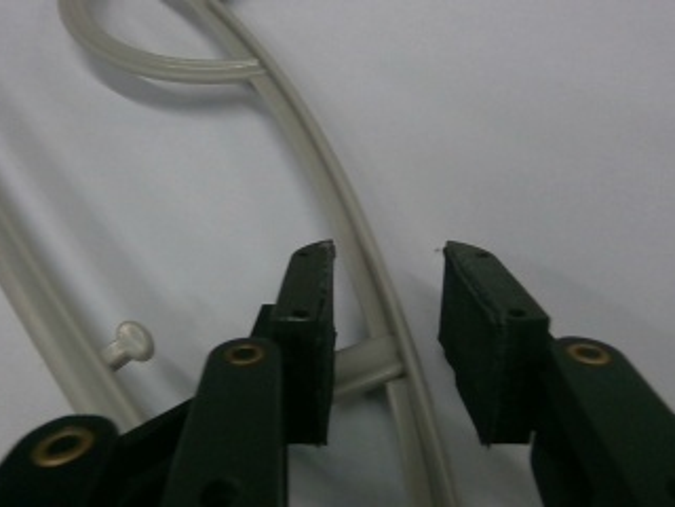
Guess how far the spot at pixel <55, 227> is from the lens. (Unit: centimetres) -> Roughly 14 centimetres from the viewpoint.
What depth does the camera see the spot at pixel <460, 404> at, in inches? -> I'd estimate 4 inches.
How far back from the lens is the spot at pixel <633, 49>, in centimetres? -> 15 centimetres.
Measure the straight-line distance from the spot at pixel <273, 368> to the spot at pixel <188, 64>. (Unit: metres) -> I get 0.12 metres.
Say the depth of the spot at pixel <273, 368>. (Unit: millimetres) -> Roughly 67 millimetres from the viewpoint.
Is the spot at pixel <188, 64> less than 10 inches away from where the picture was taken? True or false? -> True
